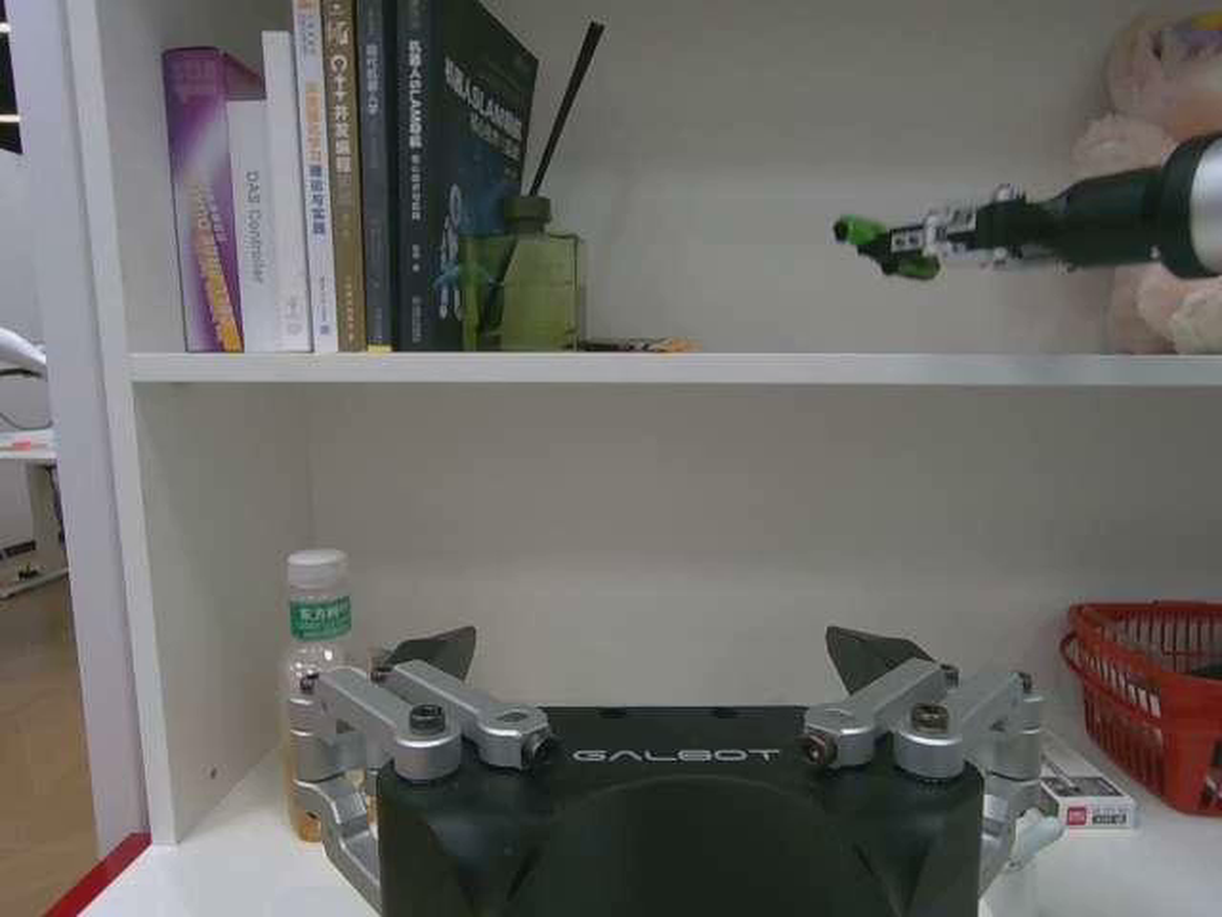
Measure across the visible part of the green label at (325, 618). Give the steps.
Physical size: about 4.1 cm
Edges: (290, 623), (351, 616)
Size in pixels = sqrt((351 - 290)^2 + (623 - 616)^2) = 61 px
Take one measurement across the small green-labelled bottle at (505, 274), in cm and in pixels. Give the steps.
Physical size: about 9.5 cm
Edges: (461, 274), (585, 274)
Size in pixels = 585 - 461 = 124 px
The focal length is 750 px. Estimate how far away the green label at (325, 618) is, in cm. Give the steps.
Distance = focal length * physical size / size in pixels = 750 * 4.1 / 61 = 50.4 cm
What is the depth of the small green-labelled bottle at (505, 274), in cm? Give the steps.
Distance = focal length * physical size / size in pixels = 750 * 9.5 / 124 = 57.5 cm
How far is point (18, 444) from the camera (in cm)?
292.6
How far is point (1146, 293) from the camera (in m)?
0.52
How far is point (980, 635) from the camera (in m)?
0.72
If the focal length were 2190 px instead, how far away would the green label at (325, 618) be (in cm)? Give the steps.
Distance = focal length * physical size / size in pixels = 2190 * 4.1 / 61 = 147.2 cm
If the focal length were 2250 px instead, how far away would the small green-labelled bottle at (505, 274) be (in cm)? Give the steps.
Distance = focal length * physical size / size in pixels = 2250 * 9.5 / 124 = 172.4 cm
